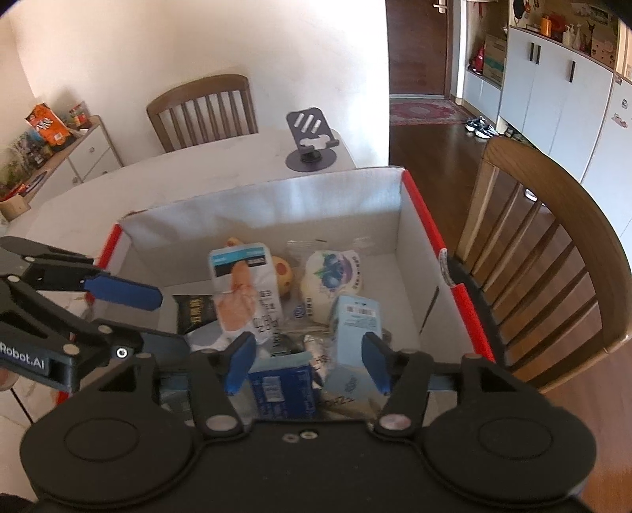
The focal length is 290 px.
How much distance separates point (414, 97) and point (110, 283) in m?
3.022

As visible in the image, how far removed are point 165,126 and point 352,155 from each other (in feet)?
2.817

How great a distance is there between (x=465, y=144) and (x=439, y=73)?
107.5 centimetres

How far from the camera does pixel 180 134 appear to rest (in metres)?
1.088

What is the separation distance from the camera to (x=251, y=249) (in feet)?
0.797

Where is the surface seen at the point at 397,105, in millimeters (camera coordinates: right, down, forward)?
(786, -1477, 2268)

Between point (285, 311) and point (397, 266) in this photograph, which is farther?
point (397, 266)

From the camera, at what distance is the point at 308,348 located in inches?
8.41

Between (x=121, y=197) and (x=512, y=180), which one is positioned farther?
(x=512, y=180)

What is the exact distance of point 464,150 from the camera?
1.780 m

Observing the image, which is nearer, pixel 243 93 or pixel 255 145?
pixel 255 145

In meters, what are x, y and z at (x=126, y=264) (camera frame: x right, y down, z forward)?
(-0.180, -0.006, 0.248)

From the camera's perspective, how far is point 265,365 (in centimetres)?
18.4

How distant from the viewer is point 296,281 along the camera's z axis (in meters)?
0.268

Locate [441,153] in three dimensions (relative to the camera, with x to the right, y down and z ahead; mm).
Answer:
(909, -805, 1769)

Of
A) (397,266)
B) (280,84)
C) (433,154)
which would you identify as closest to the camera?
(397,266)

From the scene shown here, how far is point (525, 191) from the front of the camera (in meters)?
1.409

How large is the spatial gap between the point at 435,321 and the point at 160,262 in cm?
27.1

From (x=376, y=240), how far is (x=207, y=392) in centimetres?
25.0

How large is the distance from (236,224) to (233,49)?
1032mm

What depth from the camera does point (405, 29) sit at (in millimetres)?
1869

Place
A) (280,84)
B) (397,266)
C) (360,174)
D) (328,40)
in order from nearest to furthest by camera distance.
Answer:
(360,174), (397,266), (328,40), (280,84)

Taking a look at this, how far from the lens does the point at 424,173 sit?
1.641 meters
